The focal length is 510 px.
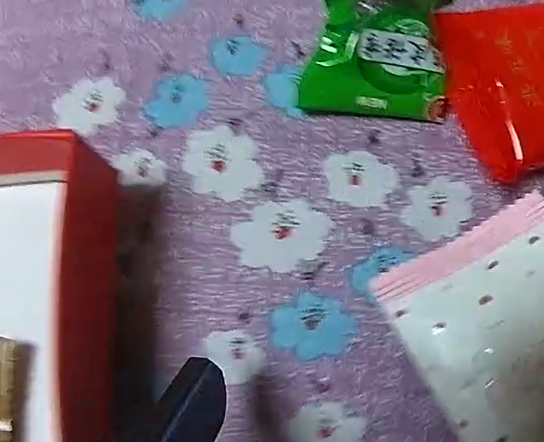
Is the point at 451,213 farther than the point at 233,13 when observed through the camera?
No

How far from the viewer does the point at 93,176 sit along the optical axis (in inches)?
5.27

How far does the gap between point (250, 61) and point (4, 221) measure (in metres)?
0.096

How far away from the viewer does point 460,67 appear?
0.458ft

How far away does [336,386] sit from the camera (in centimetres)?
13.3

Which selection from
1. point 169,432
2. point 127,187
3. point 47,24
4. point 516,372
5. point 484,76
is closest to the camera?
point 169,432

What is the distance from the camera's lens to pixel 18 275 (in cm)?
14.6

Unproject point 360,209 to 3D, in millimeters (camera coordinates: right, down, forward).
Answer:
(25, -3, 145)

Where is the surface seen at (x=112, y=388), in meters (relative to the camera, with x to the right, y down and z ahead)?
(-0.047, 0.046, 0.136)

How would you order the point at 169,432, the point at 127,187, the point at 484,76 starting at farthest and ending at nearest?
the point at 127,187 → the point at 484,76 → the point at 169,432

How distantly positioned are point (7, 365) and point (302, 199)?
100 mm

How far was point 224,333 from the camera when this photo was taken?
142 mm

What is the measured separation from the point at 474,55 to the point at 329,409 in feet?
0.359

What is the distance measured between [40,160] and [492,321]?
0.131 m

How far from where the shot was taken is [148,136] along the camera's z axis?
16.3 cm

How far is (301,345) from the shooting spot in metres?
0.138

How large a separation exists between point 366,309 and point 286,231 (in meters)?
0.031

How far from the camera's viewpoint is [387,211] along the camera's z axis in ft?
0.472

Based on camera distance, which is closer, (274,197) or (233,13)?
(274,197)

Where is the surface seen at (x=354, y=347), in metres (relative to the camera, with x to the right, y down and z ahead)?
(0.022, 0.034, 0.135)

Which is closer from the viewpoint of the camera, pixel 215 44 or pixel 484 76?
pixel 484 76

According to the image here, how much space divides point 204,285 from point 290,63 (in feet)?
0.245

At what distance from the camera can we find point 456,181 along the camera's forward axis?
142mm
